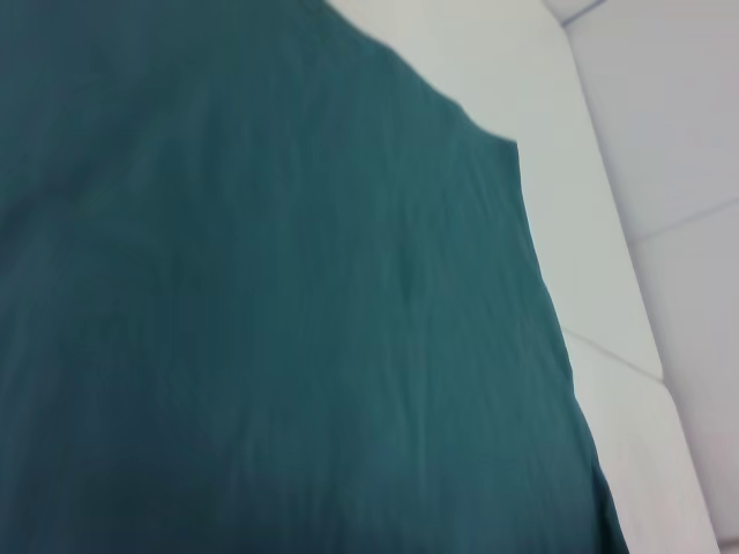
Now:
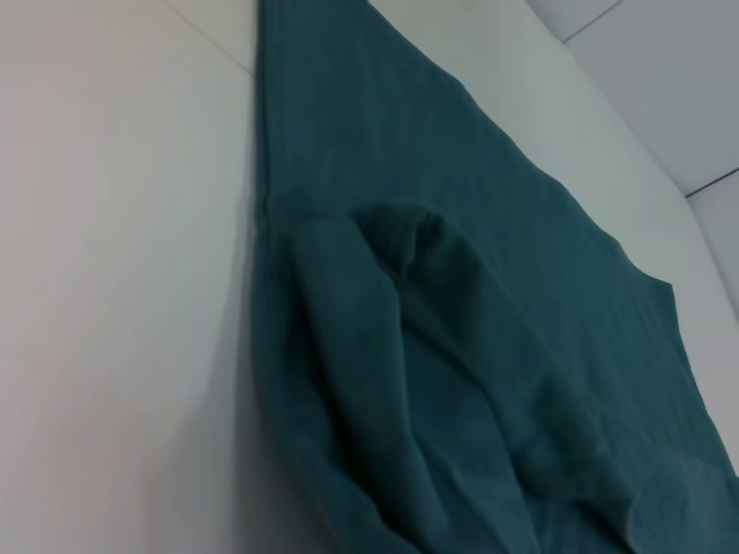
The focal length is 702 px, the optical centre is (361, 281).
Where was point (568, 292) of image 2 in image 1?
[386, 180]
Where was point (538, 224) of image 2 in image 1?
[356, 108]
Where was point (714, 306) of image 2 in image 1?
[575, 149]
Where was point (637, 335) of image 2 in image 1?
[469, 207]
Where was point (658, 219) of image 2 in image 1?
[522, 63]
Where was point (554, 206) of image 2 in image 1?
[381, 80]
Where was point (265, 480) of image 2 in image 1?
out of view
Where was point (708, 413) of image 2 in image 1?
[540, 272]
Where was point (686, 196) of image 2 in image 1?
[562, 25]
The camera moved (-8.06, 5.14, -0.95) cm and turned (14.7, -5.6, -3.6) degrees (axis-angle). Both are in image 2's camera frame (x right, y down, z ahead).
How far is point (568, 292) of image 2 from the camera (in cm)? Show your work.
Match in image 1: (386, 180)
Lens distortion: small
Without the rotation = (386, 180) rotated by (-14.7, 5.6, 3.6) degrees = (456, 365)
Shift in x = 456 − 568 = -112 px
Pixels from centre = 456 − 361 = 95 px
Depth = (focal length × move right − pixels from centre × move ahead) / shift = (702 × (-8.06) − 95 × (-0.95)) / (-112) = (-5658.12 − (-90.25)) / (-112) = -5567.87 / (-112) = 49.7 cm
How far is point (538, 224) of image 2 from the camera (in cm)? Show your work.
Match in image 1: (356, 108)
Lens distortion: small
Without the rotation = (356, 108) rotated by (-14.7, 5.6, 3.6) degrees = (429, 293)
Shift in x = 429 − 538 = -109 px
Pixels from centre = 429 − 361 = 68 px
Depth = (focal length × move right − pixels from centre × move ahead) / shift = (702 × (-8.06) − 68 × (-0.95)) / (-109) = (-5658.12 − (-64.6)) / (-109) = -5593.52 / (-109) = 51.3 cm
